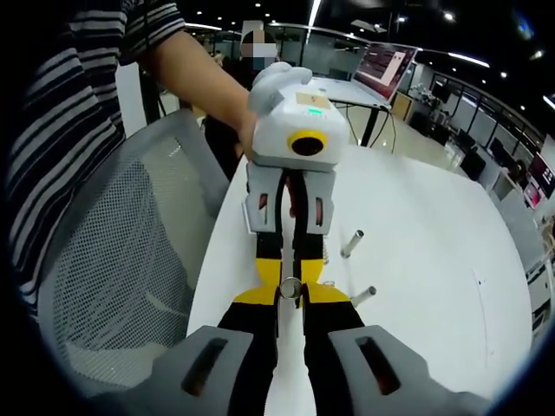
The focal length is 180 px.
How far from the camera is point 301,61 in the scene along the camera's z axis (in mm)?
3832

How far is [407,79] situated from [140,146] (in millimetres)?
5764

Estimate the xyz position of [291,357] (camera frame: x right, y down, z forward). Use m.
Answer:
(0.009, 0.179, 0.162)

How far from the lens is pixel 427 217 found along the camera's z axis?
1.149 feet

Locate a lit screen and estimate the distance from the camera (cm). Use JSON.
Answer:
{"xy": [381, 65], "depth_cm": 45.3}

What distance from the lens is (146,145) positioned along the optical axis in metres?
0.188

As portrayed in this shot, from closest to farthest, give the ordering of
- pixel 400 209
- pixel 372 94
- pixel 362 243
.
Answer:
pixel 362 243, pixel 400 209, pixel 372 94

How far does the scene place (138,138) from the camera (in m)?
0.172

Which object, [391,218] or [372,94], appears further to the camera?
[372,94]

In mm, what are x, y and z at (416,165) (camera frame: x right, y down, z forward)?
(479, -148, 531)

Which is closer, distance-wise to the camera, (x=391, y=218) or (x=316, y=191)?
(x=316, y=191)

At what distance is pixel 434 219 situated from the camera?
0.346 meters

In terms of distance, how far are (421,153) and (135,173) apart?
386.4 centimetres

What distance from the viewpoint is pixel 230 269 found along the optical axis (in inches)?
9.32

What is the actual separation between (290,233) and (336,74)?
17.378 feet

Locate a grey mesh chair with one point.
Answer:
(114,259)

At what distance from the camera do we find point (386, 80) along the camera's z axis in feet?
1.437

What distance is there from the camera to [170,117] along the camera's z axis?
0.217m

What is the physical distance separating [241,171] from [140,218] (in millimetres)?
245
